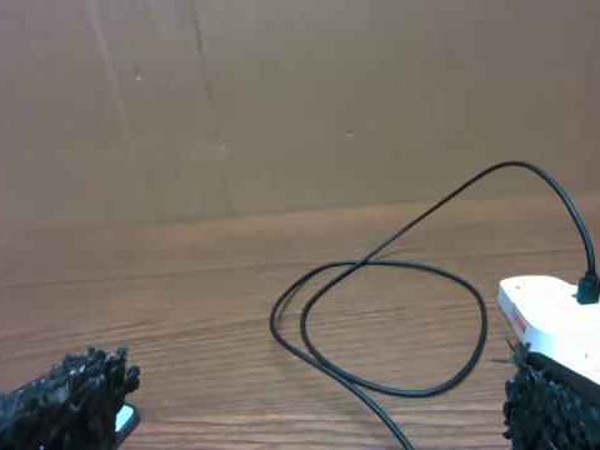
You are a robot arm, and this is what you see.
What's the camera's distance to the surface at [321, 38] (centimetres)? About 52.6 centimetres from the camera.
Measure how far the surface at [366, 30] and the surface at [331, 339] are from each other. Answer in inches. Somewhere around 15.3 inches.
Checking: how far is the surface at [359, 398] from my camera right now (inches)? 12.0 inches, roughly.
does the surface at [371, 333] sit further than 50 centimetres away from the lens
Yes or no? No
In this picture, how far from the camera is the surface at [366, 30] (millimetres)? Close to 516 millimetres.
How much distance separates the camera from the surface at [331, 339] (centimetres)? It's roughly 36.5 centimetres from the lens.
